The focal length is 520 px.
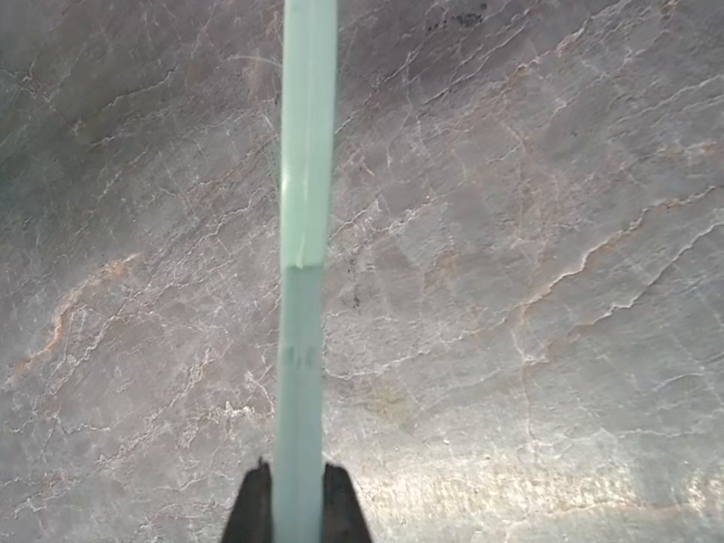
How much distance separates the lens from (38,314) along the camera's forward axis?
15.10 inches

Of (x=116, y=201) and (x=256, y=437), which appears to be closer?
(x=256, y=437)

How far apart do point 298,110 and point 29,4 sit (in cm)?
39.3

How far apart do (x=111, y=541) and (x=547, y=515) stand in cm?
29.8

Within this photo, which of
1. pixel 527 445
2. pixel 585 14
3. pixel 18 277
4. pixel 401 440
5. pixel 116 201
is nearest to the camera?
pixel 585 14

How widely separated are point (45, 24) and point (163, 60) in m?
0.125

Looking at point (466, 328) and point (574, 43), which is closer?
point (574, 43)

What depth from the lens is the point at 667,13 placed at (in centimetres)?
21.8

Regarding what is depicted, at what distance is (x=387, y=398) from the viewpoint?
0.930ft

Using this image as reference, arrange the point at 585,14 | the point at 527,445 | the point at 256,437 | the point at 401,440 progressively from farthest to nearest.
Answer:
the point at 256,437, the point at 401,440, the point at 527,445, the point at 585,14

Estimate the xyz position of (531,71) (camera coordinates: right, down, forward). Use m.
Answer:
(0.075, -0.085, 0.237)

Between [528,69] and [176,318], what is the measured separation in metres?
0.244

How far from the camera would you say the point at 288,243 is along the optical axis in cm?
10.4

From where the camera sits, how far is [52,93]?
35.3 centimetres

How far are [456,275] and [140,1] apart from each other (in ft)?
0.853

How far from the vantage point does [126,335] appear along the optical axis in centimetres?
34.9

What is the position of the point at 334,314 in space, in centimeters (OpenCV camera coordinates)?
(-1.7, 2.0, 28.8)

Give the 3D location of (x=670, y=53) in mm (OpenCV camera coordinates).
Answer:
(122, -84, 219)

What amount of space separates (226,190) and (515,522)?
0.218m

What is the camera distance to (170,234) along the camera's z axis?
32.5cm

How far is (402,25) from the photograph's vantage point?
25.4 centimetres

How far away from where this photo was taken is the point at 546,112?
0.238 metres
